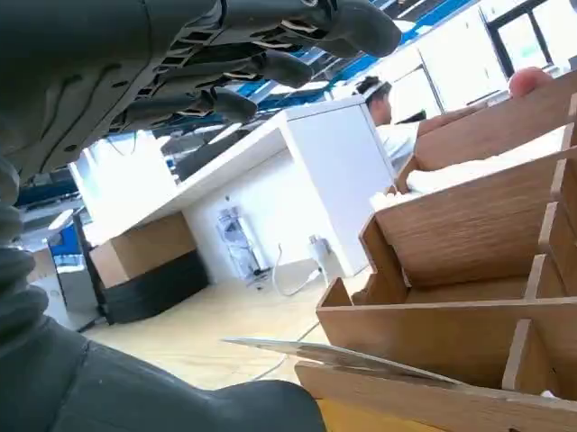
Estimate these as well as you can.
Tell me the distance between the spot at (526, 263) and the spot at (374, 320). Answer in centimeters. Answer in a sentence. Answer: A string stretched from the spot at (526, 263) to the spot at (374, 320) would measure 8.0 cm.
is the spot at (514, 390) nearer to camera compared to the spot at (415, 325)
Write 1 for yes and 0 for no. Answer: 1
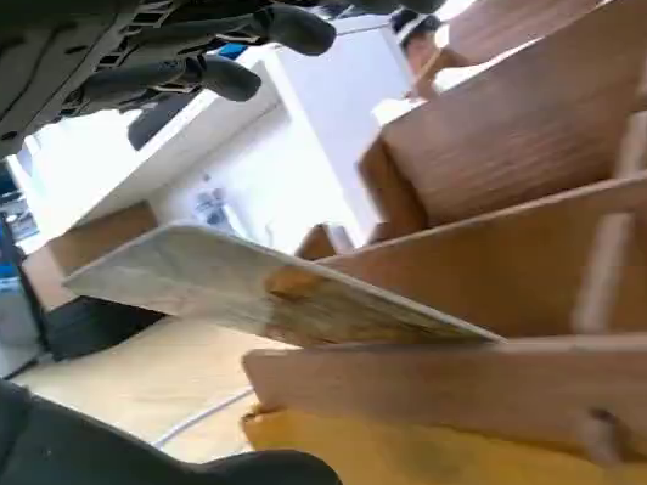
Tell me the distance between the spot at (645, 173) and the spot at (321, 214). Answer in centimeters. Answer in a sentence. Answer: A string stretched from the spot at (645, 173) to the spot at (321, 214) would measure 68.1 cm.
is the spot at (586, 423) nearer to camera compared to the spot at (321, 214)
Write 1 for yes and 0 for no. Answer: 1
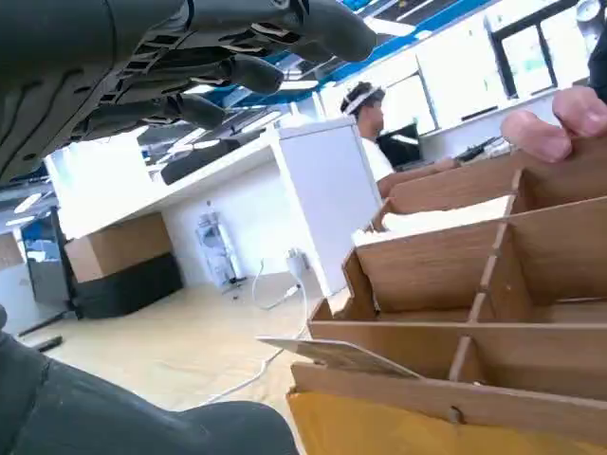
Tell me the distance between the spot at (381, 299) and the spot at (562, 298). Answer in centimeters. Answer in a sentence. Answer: A string stretched from the spot at (381, 299) to the spot at (562, 298) would measure 10.1 cm.
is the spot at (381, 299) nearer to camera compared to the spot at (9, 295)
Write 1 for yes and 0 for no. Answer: 1
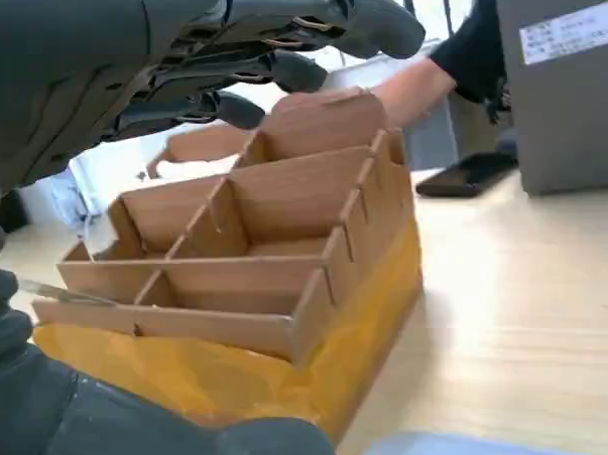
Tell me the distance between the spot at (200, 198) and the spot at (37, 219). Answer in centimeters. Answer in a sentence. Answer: A string stretched from the spot at (200, 198) to the spot at (37, 219) would measure 90.1 cm.
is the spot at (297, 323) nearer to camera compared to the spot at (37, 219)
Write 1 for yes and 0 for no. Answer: 1
